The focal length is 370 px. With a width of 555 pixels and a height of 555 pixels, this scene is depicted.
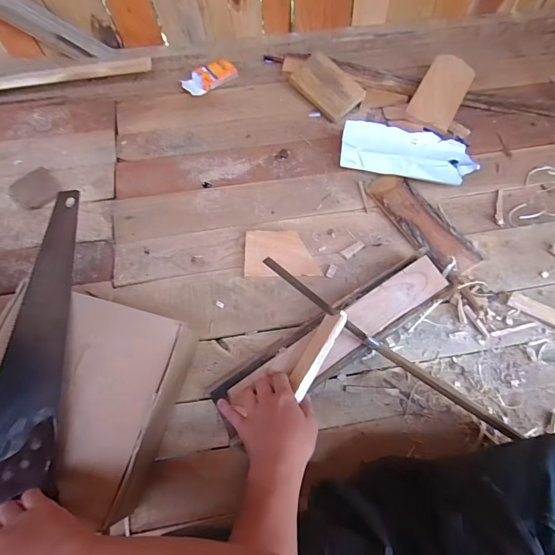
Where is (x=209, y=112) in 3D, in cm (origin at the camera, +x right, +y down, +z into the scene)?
(-15.1, -36.4, 80.8)

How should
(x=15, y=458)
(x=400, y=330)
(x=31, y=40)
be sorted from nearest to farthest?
(x=15, y=458) < (x=400, y=330) < (x=31, y=40)

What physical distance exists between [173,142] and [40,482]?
2.081 feet

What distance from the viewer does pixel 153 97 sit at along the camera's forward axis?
818 millimetres

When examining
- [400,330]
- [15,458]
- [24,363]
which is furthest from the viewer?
[400,330]

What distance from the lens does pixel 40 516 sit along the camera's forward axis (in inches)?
14.10

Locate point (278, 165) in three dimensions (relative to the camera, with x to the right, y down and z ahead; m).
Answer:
(0.003, -0.231, 0.757)

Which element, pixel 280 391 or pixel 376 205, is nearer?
pixel 280 391

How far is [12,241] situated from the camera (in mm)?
671

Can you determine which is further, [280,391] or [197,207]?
[197,207]

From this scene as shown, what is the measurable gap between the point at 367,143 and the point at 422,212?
0.585 ft

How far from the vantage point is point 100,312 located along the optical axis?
0.523 m

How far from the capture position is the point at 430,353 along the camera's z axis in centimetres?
60.3

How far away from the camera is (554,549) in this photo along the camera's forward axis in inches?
13.43

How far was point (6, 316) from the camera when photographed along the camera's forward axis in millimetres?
525

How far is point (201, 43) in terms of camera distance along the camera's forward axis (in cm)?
86.5

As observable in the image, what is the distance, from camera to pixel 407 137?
2.512 ft

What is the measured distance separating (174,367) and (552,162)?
2.762ft

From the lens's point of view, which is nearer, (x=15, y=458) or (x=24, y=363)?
(x=15, y=458)

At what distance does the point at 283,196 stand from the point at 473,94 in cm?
50.3

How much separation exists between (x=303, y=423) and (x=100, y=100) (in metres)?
0.807

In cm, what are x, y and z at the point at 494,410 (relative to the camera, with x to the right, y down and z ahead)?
(33.1, 20.3, 55.9)

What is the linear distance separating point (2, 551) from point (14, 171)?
0.665 meters
